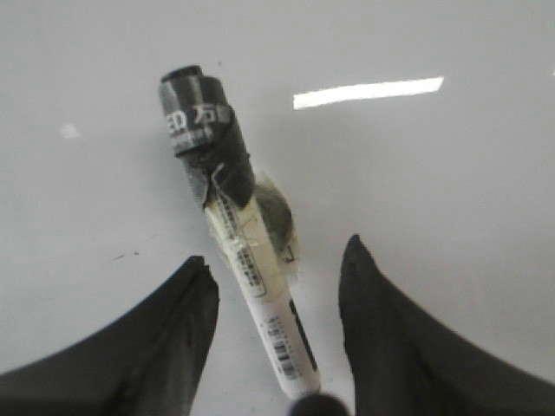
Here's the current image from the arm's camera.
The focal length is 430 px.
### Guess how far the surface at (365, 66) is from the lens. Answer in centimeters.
15

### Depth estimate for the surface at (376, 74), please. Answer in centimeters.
15

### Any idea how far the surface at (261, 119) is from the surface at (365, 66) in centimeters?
4

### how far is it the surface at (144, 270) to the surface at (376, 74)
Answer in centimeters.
11

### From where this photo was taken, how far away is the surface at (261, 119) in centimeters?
15

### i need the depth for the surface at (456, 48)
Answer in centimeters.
15

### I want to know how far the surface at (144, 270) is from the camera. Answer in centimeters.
16

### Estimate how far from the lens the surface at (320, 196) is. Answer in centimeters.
16

